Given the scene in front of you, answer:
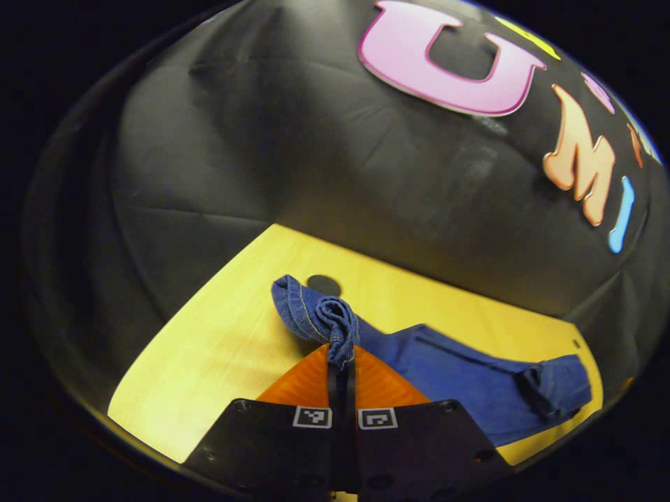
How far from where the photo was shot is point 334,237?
42.5cm

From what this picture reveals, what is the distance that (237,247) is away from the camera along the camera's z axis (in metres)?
0.423

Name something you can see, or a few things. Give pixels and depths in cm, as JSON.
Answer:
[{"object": "jeans", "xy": [486, 383], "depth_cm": 19.7}]

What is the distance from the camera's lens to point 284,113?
29.2cm

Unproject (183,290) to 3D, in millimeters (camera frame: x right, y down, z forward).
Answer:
(-349, 99, 419)

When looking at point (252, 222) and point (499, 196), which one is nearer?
point (499, 196)

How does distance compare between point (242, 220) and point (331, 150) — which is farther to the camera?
point (242, 220)

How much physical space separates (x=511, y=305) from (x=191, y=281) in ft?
2.555

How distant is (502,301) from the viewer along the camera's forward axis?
43.5cm

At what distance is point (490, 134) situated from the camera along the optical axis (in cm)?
25.3

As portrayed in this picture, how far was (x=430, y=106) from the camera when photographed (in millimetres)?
254

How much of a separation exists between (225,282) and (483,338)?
433mm

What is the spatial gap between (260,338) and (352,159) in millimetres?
316

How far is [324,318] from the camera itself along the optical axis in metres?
0.154

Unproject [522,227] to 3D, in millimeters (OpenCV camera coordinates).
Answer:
(368, -56, 325)

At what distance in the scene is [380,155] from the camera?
1.051 feet

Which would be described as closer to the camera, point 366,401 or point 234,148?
point 366,401

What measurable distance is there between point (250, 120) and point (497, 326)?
63.7cm
